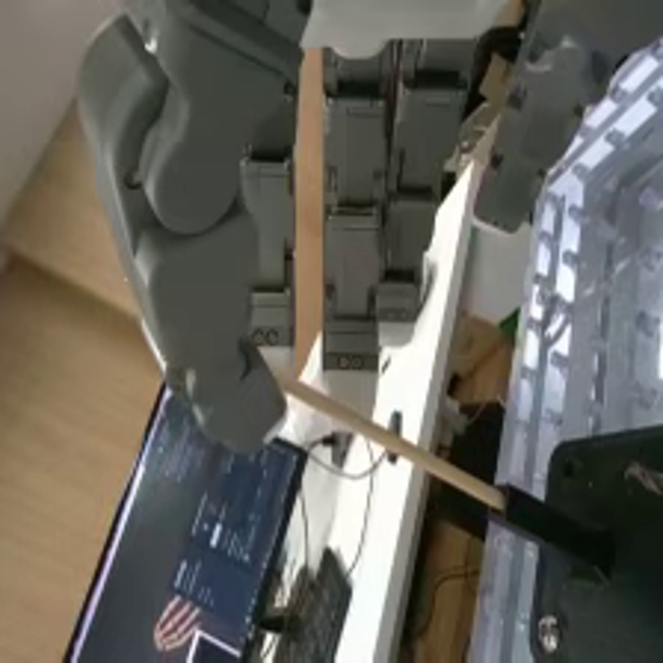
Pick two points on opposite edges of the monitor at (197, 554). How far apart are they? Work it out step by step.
True size ≈ 31.5 cm
Opposite edges: (114, 524), (267, 579)
Apparent size = √((267 − 114)² + (579 − 524)²) = 163 px
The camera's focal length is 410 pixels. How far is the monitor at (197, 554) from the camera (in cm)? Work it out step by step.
Distance = focal length × true size / apparent size = 410 × 31.5 / 163 = 79.2 cm
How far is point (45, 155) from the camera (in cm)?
244.2
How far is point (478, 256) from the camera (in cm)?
65.3
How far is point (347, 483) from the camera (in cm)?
80.2
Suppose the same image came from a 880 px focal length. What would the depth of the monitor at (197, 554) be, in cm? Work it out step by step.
Distance = focal length × true size / apparent size = 880 × 31.5 / 163 = 170.1 cm
